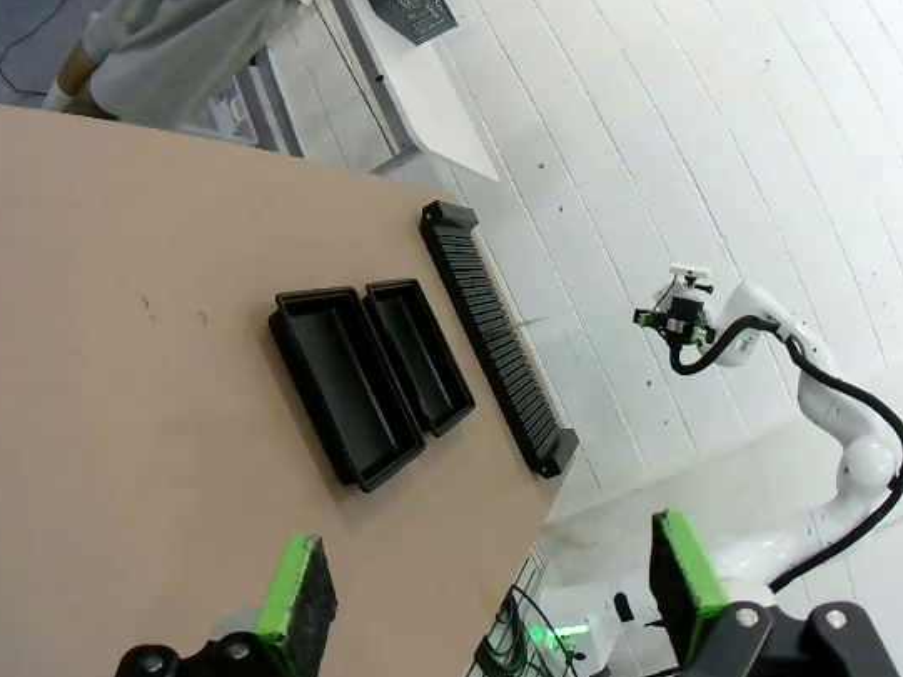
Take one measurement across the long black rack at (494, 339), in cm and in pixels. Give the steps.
Real size ≈ 47.9 cm
Edge pixels: (437, 202), (561, 472)
Apparent size = √((561 − 437)² + (472 − 202)²) = 297 px
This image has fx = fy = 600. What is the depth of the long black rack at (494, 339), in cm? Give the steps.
Depth = focal length × real size ÷ apparent size = 600 × 47.9 ÷ 297 = 96.8 cm
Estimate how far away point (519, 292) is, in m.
2.168
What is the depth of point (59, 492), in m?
0.269
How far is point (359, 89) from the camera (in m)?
2.308
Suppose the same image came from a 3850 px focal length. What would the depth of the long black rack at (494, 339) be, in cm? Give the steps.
Depth = focal length × real size ÷ apparent size = 3850 × 47.9 ÷ 297 = 620.9 cm
